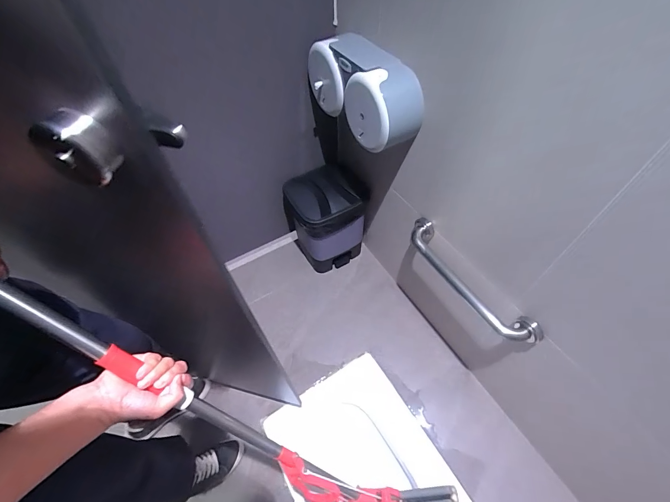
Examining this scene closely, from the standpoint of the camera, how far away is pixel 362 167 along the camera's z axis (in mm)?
1199

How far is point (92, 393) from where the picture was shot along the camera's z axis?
0.41 metres

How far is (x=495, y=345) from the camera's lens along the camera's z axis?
2.985 ft

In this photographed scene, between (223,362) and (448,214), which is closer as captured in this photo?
(448,214)

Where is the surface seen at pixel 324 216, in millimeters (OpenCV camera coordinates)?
(-35, -115, 1071)

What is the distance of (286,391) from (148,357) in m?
0.61

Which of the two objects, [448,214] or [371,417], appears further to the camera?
[371,417]

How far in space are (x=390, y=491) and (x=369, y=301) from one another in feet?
2.13

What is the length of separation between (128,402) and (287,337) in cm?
78.8

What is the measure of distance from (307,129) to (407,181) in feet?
1.36

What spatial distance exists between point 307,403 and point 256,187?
865 mm

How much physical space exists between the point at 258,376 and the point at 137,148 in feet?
2.93

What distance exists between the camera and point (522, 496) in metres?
0.86

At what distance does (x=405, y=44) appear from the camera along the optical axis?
906 mm

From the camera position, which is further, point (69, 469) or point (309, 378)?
point (309, 378)

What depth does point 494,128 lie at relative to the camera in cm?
71.1

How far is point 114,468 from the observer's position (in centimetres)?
57.1

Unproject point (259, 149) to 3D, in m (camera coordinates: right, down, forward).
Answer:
(-0.291, -0.389, 1.241)

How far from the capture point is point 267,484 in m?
0.93

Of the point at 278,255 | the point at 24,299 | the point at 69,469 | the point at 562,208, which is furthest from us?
the point at 278,255

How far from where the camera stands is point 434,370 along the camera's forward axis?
108.8 cm

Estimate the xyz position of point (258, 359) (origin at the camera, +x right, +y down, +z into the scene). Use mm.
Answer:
(-236, 336, 1000)

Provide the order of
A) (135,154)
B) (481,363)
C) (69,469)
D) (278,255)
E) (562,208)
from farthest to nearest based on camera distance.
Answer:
(278,255), (481,363), (562,208), (69,469), (135,154)
